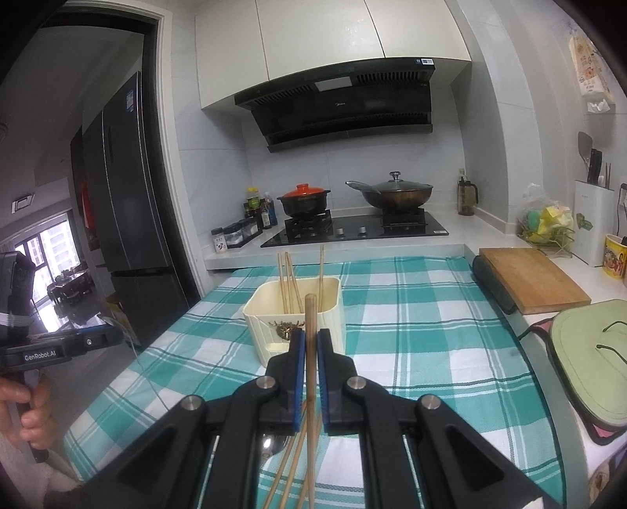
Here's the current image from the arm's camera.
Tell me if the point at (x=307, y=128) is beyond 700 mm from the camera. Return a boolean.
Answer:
true
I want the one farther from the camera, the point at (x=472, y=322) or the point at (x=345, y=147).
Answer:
point at (x=345, y=147)
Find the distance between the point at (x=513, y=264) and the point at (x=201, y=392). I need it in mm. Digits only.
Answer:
734
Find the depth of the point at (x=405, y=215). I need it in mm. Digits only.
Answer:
917
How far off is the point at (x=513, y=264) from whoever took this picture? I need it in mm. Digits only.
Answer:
427
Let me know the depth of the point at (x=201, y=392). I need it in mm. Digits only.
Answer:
371
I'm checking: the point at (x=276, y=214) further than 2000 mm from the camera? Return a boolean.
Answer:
false
